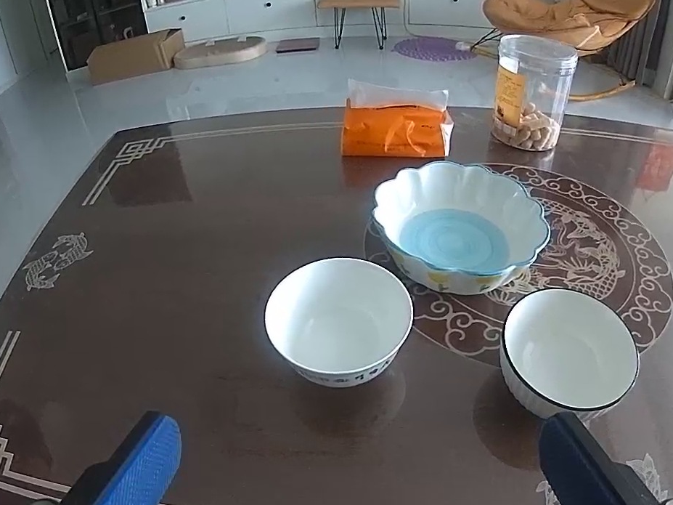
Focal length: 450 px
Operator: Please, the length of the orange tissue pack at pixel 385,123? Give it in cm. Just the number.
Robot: 14.3
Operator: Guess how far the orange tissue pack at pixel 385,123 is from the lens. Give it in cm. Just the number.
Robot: 56.2
